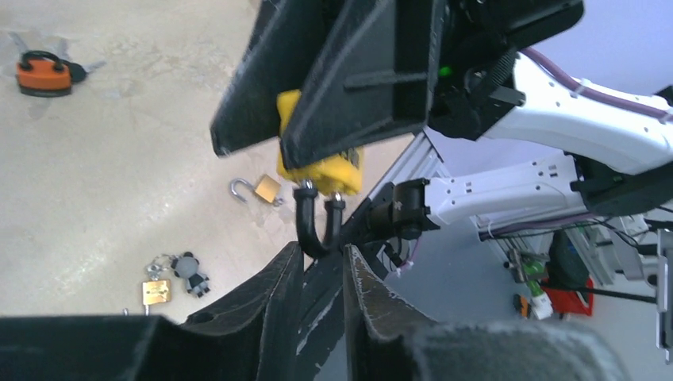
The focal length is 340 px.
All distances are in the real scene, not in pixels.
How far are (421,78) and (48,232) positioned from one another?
0.417 meters

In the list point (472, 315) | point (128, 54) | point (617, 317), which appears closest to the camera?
point (128, 54)

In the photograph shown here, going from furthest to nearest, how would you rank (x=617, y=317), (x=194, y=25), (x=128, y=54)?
(x=617, y=317), (x=194, y=25), (x=128, y=54)

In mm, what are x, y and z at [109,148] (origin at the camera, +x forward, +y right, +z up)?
(416, -286, 56)

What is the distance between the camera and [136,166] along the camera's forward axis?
430mm

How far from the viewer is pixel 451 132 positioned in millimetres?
274

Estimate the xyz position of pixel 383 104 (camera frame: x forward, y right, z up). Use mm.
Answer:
(147, 18, 38)

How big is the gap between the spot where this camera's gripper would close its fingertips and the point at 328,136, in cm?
5.3

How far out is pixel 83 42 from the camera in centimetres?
43.0

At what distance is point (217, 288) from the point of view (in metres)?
0.449

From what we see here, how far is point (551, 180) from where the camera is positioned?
42.7 centimetres

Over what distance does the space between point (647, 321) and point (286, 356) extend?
3164 millimetres

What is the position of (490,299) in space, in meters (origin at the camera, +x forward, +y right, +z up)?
(0.809, 0.355, -0.253)

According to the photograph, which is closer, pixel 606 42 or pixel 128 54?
pixel 128 54

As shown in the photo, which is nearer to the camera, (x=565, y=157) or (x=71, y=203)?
(x=71, y=203)

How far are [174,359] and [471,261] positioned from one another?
84.2 centimetres

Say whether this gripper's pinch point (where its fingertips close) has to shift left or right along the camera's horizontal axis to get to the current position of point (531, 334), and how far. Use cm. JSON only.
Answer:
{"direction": "right", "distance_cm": 2.6}

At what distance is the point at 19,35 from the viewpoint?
392mm

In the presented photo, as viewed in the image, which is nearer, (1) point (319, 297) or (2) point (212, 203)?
(2) point (212, 203)

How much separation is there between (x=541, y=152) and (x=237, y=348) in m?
0.767

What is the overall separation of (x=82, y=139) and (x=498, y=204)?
536 millimetres

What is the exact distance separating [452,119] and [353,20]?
165mm

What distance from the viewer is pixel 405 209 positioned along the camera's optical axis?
0.536 meters

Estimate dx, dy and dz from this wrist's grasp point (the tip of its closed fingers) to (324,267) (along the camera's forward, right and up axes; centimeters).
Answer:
(40.6, -2.1, -9.5)

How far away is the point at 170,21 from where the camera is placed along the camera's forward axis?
0.510 m

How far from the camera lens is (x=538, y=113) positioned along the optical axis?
278 millimetres

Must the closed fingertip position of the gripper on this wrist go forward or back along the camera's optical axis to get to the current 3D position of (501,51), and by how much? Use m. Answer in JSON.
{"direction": "forward", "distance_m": 0.084}
